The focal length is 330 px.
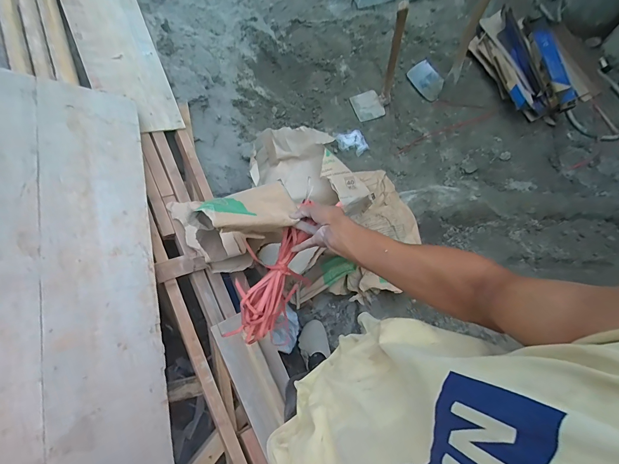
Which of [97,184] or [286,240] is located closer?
[286,240]

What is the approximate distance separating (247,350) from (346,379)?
623 mm

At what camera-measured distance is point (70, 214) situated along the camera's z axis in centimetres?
83.3

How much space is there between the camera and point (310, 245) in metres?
0.63

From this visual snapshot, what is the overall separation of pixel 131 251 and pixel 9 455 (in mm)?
480

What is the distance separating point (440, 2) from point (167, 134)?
1.93 metres

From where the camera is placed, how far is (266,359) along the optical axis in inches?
40.24

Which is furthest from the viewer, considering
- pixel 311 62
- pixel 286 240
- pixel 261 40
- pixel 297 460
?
pixel 311 62

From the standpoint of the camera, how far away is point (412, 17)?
1.96m

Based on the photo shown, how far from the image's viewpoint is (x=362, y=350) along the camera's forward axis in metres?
0.48

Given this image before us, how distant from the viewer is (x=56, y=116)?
871 mm

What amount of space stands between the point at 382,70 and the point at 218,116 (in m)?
1.07

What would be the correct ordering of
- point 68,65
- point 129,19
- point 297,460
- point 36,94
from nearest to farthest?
point 297,460 < point 36,94 < point 68,65 < point 129,19

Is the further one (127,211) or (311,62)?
(311,62)

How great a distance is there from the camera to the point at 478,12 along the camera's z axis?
1.47m

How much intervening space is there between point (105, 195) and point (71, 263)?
0.20 metres

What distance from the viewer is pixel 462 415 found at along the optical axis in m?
0.22

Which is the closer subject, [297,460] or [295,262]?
[297,460]

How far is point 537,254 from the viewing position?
1.33 metres

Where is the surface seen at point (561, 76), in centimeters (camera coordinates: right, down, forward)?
(127.4, -78.7, 165.0)

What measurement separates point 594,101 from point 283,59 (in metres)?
1.69

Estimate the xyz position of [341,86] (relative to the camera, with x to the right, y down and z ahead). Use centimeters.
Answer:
(17.5, -79.5, 178.6)

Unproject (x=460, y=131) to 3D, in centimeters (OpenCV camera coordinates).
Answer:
(78.2, -51.8, 168.5)
